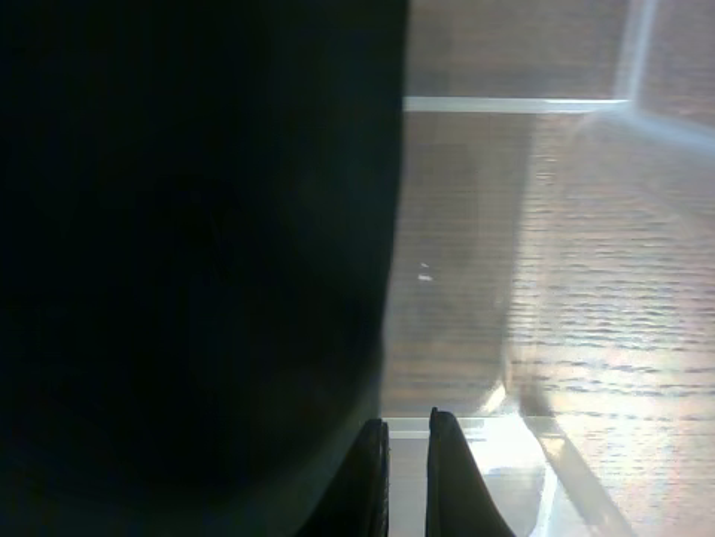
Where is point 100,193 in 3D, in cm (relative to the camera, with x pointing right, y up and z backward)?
(-6.7, 2.0, -13.0)

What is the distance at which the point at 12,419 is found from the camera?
0.151 meters

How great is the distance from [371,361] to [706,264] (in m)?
0.108

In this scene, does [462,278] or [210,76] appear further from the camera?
[462,278]

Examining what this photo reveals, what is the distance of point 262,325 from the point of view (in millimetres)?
141

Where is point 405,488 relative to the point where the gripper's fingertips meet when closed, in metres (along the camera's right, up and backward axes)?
(0.012, -0.046, -0.081)

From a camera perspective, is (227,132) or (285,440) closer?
(227,132)

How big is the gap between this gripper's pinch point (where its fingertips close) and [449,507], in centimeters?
3.4

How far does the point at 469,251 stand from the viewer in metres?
0.142

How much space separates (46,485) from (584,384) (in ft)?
0.588

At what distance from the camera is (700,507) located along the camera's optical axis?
17.7cm

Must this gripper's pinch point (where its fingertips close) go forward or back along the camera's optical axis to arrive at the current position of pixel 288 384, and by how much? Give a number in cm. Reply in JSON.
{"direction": "forward", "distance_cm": 5.3}

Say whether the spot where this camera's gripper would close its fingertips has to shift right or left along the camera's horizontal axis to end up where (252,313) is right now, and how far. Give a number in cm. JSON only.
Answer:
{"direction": "left", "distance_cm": 3.6}

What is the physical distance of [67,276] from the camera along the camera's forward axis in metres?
0.139

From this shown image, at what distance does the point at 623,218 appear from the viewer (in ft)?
0.450

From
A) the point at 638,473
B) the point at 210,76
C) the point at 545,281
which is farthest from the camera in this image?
the point at 638,473

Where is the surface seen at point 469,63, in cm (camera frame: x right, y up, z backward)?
(2.9, 5.3, -12.2)

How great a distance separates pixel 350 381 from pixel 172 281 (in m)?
0.060

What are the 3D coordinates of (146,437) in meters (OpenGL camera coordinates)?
(-0.067, -0.054, -0.157)

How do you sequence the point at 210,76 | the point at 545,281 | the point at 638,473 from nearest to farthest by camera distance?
the point at 210,76, the point at 545,281, the point at 638,473

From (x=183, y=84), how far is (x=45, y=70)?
0.032 m

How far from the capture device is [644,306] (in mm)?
146

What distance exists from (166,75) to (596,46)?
0.108 m

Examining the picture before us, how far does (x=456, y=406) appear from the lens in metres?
0.162

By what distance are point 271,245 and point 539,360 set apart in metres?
0.093

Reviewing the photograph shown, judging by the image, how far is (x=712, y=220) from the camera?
0.136 m
